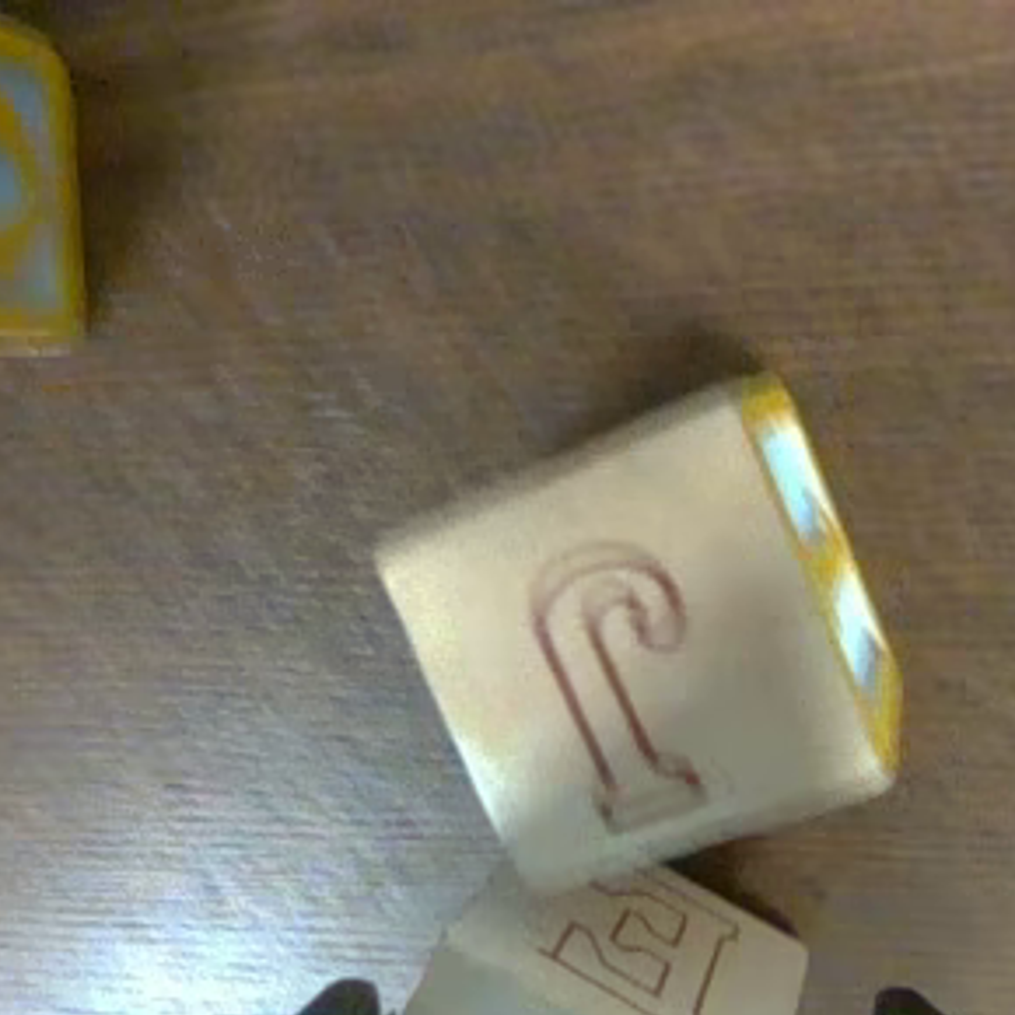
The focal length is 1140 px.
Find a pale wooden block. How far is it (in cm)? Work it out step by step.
Location: (635, 600)
Edges: (574, 457), (726, 833)
Apparent size = √((726 - 574)² + (833 - 457)²) = 406 px
Actual size ≈ 3.0 cm
Distance from the camera = focal length · actual size / apparent size = 1140 · 3.0 / 406 = 8.4 cm
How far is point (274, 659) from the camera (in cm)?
12.8
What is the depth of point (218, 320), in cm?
12.0
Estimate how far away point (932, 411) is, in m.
0.10
